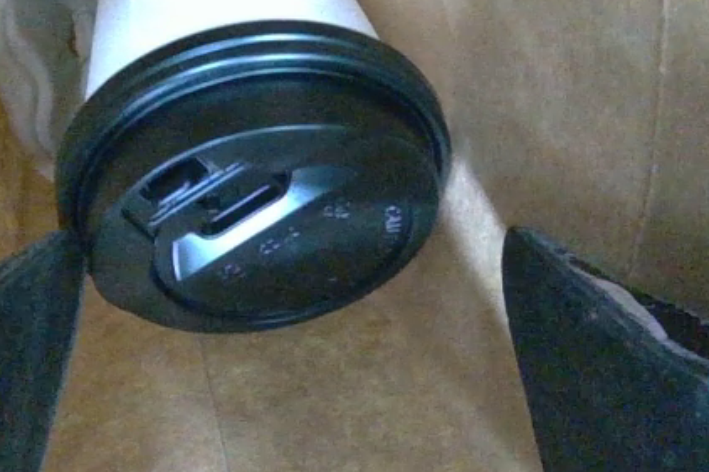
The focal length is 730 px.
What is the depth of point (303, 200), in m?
0.141
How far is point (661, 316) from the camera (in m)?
0.095
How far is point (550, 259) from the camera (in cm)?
12.1
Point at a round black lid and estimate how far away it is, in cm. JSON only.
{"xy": [254, 150], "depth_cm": 13.1}
